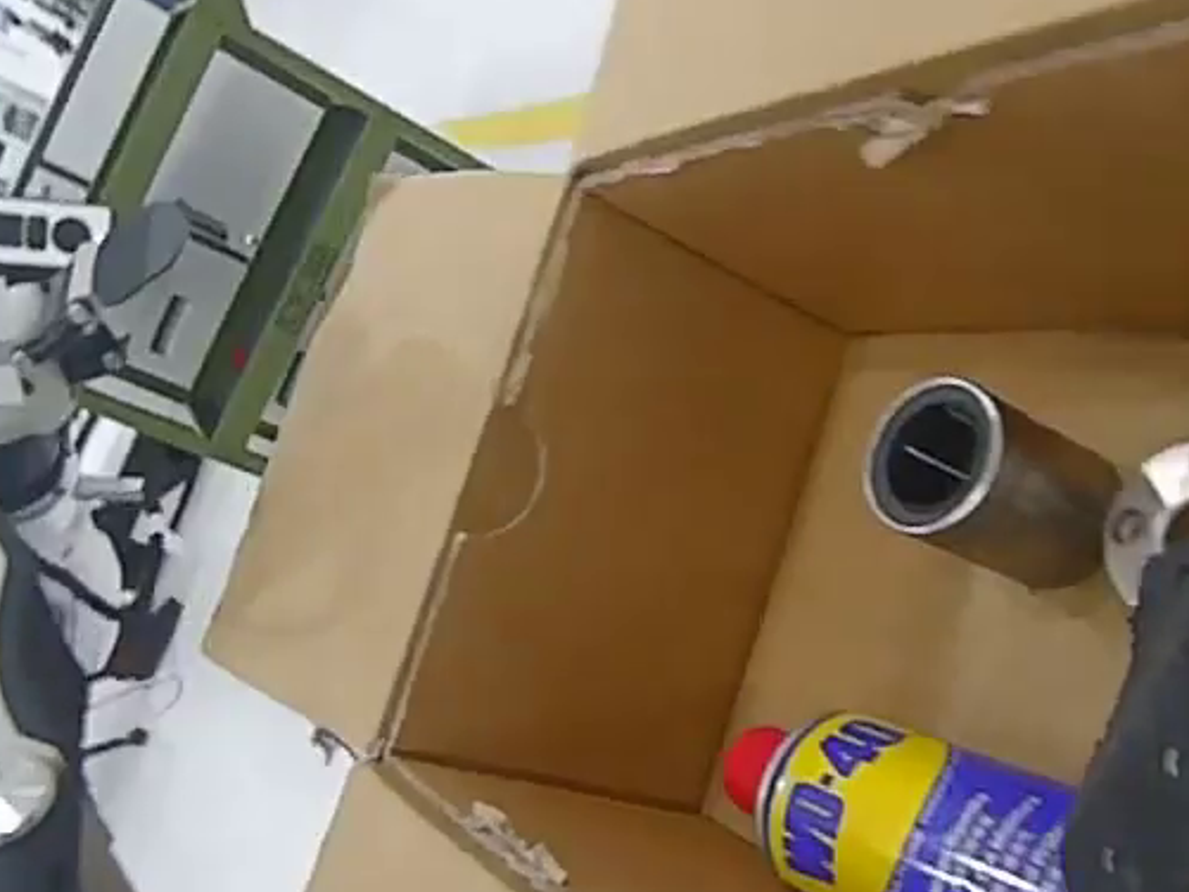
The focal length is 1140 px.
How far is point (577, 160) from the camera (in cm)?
42.7
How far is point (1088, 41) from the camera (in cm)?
24.5
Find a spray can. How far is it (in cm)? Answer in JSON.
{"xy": [926, 843], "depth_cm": 31.4}
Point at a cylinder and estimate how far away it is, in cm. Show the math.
Pixel: (969, 478)
Opposite edges: (877, 431), (1101, 529)
Apparent span = sqrt((1101 - 877)**2 + (529 - 431)**2) = 244 px
Real span ~ 7.5 cm
Distance from the camera = focal length * real span / apparent span = 1140 * 7.5 / 244 = 35.0 cm
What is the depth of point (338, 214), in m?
1.758
